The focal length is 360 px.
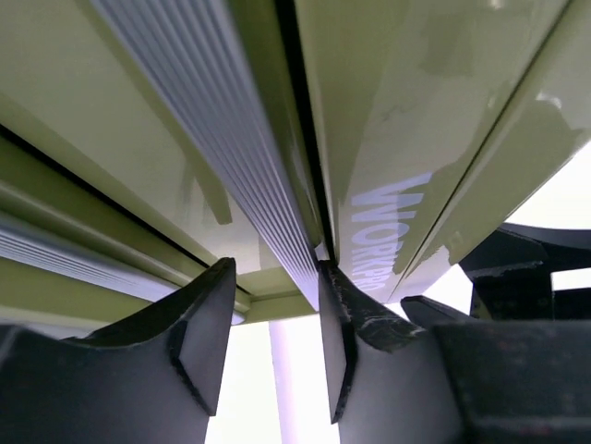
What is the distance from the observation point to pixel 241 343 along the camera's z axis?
0.502 meters

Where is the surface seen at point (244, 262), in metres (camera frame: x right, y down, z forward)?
(-0.021, 0.017, 0.174)

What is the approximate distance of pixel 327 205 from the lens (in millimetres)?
96

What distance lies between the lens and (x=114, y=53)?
0.053 m

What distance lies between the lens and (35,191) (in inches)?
3.19

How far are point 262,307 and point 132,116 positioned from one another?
0.686 feet

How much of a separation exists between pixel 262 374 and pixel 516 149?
58.6 centimetres

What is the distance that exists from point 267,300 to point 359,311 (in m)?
0.179

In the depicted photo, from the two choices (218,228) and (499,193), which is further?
(218,228)

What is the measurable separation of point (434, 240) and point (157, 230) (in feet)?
0.319

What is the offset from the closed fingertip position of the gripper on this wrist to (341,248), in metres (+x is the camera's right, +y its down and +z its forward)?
(0.023, -0.009, -0.031)

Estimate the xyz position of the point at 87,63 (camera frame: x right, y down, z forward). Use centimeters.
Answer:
(-3.1, -2.5, 5.5)

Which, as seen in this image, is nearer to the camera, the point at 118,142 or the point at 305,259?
the point at 118,142

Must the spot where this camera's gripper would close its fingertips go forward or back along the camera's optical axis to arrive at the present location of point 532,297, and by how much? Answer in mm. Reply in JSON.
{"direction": "forward", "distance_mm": 82}

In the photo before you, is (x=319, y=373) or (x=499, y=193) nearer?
(x=499, y=193)

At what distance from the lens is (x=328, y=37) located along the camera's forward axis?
4.2 cm

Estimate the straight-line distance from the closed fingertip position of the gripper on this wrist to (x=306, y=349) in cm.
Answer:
62.3

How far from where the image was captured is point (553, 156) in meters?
0.076

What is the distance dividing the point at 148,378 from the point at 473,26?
0.069m

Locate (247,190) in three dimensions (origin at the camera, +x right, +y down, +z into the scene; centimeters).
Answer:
(-0.8, -0.7, 7.6)

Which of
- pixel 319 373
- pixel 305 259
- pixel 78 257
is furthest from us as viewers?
pixel 319 373

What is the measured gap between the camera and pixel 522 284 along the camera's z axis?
0.788 feet

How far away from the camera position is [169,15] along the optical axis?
40mm

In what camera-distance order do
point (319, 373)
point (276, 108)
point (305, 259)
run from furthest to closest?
point (319, 373) → point (305, 259) → point (276, 108)

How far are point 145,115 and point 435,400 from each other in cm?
6.5

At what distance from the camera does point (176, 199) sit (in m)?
0.105

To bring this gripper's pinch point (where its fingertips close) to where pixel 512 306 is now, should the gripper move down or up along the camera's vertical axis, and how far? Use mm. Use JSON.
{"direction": "down", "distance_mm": 37}
